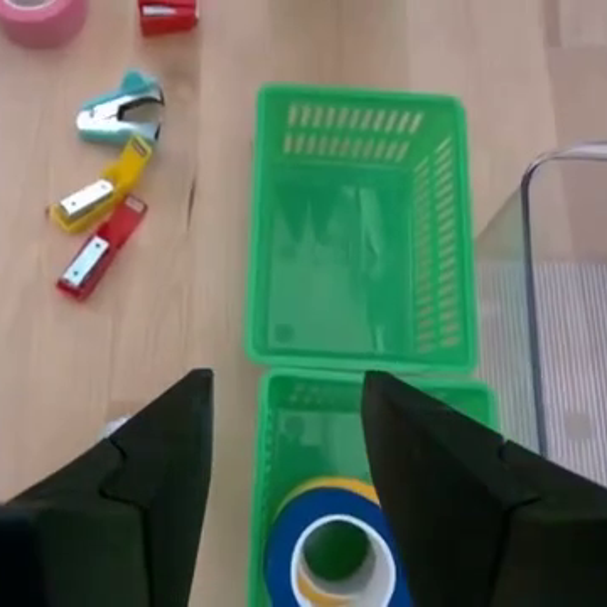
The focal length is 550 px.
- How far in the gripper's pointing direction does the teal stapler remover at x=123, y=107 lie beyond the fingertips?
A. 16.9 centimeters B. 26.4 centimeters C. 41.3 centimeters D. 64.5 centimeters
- B. 26.4 centimeters
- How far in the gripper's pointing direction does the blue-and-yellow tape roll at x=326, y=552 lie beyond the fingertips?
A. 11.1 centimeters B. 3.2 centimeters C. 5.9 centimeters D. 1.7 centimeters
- A. 11.1 centimeters
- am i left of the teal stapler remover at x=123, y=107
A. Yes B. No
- B. No
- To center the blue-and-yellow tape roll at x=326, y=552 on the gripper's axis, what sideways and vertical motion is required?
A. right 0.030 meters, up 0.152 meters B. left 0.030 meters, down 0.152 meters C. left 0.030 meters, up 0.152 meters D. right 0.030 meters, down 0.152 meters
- D. right 0.030 meters, down 0.152 meters
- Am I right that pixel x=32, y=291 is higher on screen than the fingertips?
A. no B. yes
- B. yes
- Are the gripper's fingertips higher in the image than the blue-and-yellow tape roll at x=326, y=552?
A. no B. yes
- B. yes
